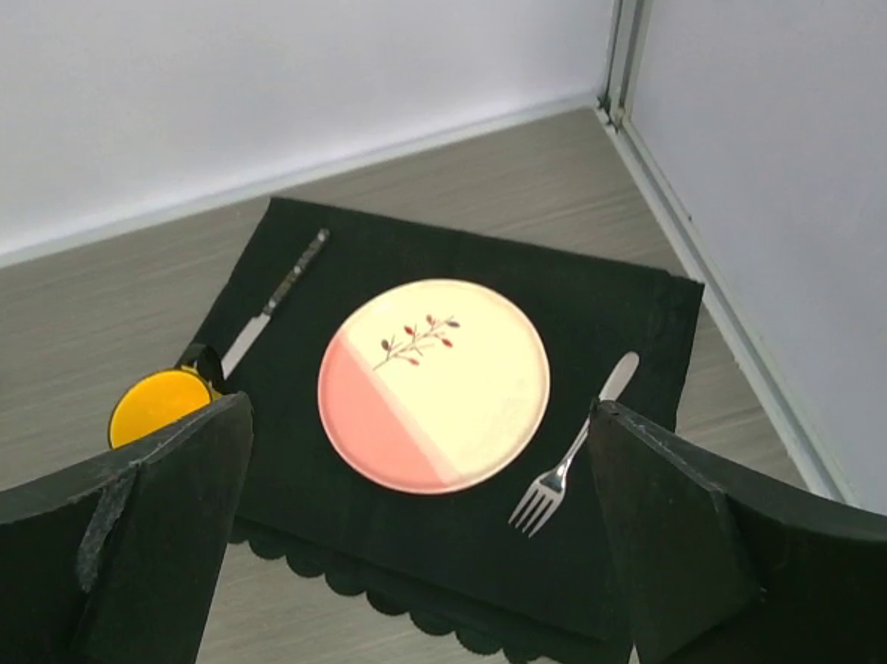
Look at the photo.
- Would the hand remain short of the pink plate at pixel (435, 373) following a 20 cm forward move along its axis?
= Yes
